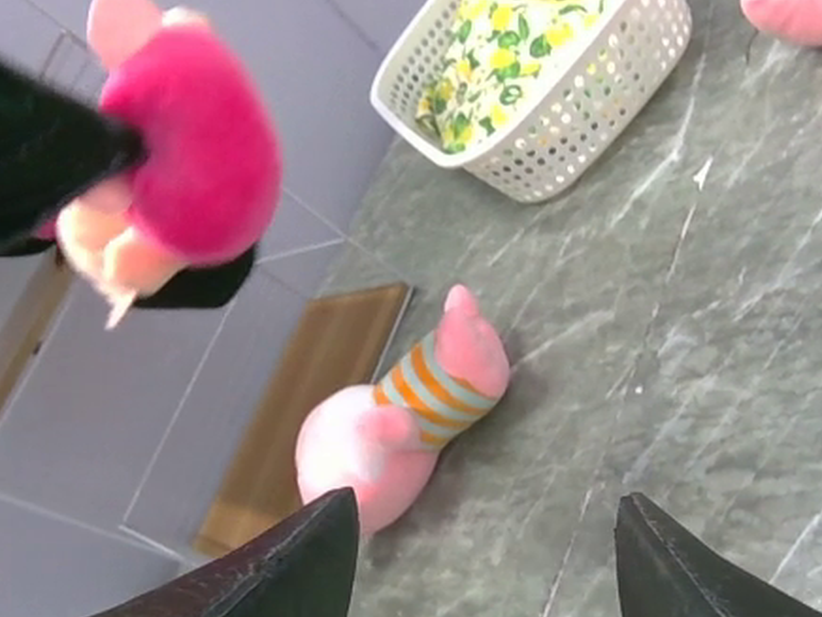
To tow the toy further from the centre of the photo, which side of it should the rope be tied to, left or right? Right.
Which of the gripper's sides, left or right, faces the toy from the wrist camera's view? Right.
